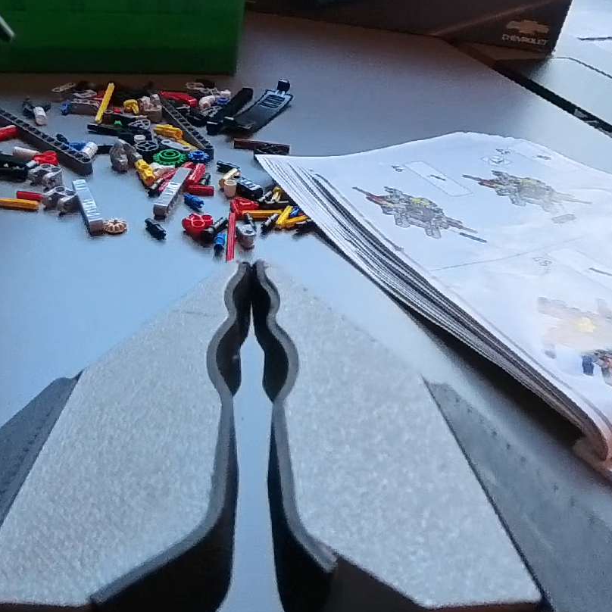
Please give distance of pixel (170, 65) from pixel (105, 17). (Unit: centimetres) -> 6.5 centimeters
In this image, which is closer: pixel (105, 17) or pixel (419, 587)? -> pixel (419, 587)
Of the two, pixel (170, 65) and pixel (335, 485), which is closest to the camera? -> pixel (335, 485)
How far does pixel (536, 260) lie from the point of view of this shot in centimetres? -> 33.4 centimeters
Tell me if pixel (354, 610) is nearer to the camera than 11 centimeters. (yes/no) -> yes
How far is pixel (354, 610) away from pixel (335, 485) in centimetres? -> 1.5 centimeters
